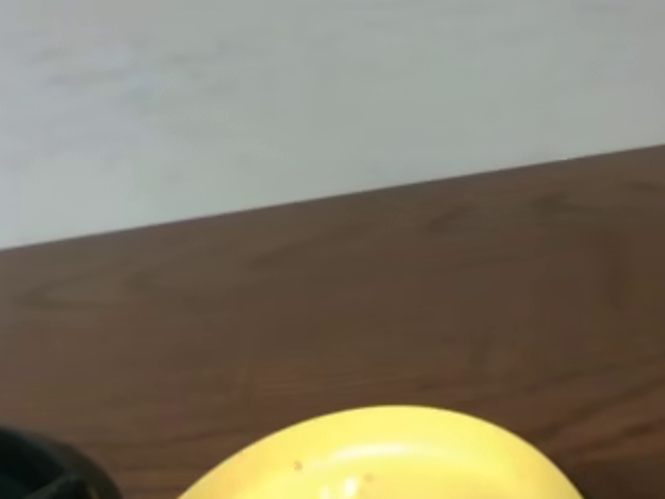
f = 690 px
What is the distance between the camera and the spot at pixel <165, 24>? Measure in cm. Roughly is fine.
59
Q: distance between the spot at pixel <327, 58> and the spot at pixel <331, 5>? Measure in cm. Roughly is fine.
4
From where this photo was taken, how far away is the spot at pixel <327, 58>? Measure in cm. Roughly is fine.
59
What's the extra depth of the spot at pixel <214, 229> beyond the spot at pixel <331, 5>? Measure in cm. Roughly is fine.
9
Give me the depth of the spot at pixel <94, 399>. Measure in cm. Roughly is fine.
45
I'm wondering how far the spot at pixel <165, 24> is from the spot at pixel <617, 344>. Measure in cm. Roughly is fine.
43
